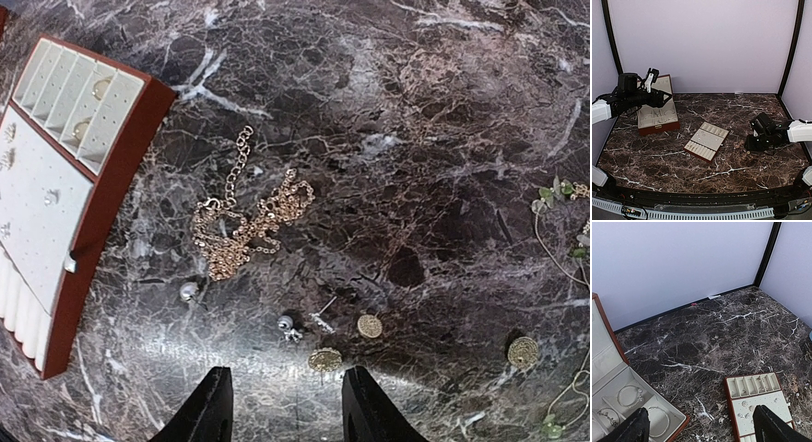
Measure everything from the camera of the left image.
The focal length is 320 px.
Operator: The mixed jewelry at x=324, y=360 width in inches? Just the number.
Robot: 0.6
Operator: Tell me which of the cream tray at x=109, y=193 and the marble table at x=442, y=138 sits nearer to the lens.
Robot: marble table
